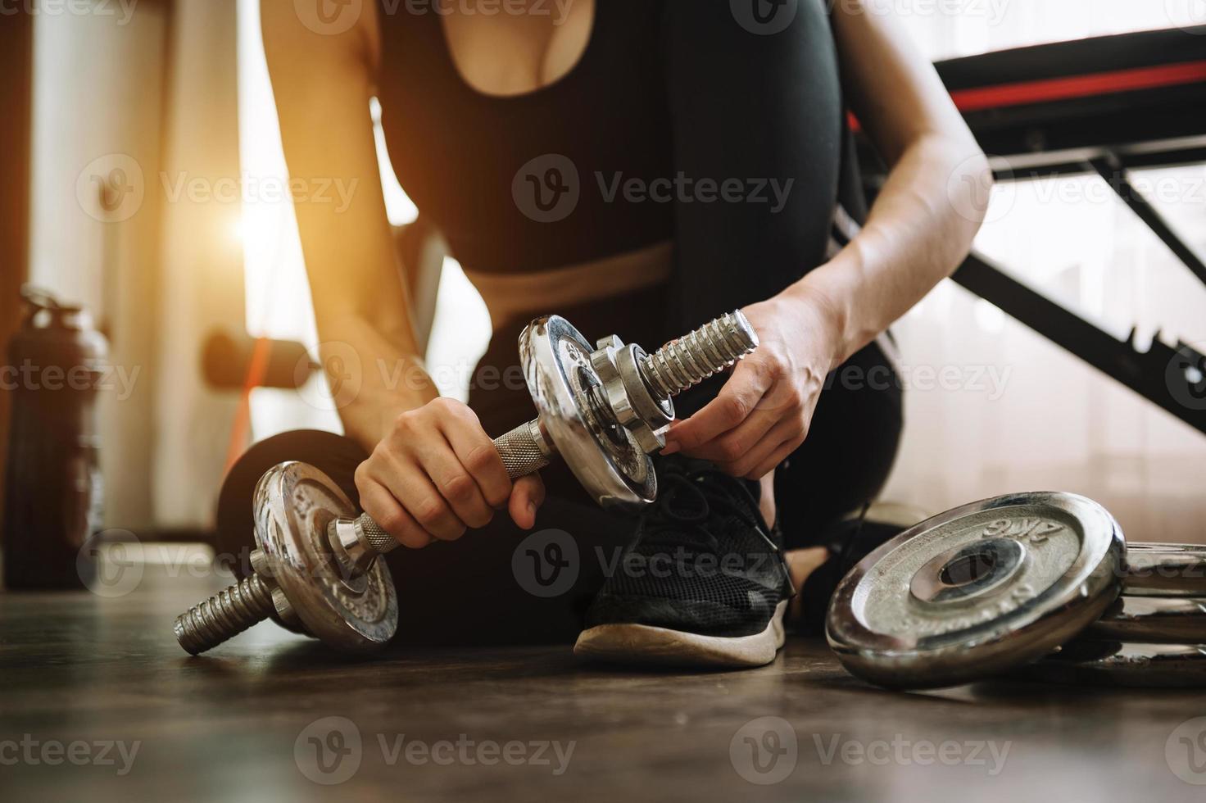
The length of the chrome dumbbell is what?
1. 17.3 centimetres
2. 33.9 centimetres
2
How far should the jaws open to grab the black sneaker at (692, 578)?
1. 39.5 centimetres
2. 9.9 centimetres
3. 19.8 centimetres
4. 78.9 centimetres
2
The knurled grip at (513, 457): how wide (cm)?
2.3 centimetres
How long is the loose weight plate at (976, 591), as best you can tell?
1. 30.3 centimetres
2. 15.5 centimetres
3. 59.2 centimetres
2
